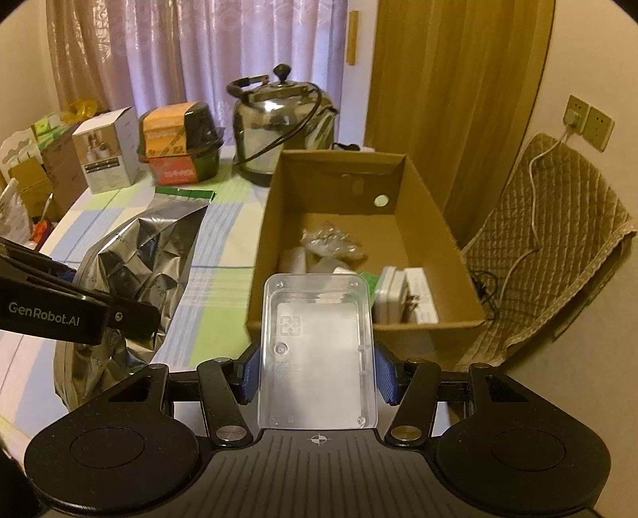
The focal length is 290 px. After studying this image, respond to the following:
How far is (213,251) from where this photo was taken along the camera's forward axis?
0.477 m

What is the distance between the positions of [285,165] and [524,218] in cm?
63.8

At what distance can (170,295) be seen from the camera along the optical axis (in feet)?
0.572

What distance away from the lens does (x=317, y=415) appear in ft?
0.392

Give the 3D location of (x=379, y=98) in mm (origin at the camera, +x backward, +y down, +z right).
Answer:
(-656, -458, 156)

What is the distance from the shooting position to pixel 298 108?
49.4cm

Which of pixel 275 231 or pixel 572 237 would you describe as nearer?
pixel 275 231

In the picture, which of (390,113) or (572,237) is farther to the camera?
(390,113)

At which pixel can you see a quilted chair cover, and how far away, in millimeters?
(558, 255), 521 millimeters

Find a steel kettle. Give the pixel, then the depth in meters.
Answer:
(278, 127), 0.516 meters

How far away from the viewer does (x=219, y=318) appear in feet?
1.280

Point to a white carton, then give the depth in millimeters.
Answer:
[106, 155], 540 millimeters

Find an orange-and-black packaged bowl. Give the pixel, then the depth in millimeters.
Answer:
(179, 144), 523 millimeters

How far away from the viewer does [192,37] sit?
105.3 cm

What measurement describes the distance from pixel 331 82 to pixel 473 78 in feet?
3.061

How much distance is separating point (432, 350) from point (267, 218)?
0.789ft

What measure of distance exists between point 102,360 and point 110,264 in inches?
2.19

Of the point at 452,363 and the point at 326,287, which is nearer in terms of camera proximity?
the point at 326,287

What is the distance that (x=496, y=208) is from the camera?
2.527ft

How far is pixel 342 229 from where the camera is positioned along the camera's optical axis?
520 millimetres

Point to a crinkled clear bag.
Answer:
(330,241)

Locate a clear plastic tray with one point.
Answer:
(316, 351)

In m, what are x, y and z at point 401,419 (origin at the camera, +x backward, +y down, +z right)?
(-0.063, 0.034, 0.019)
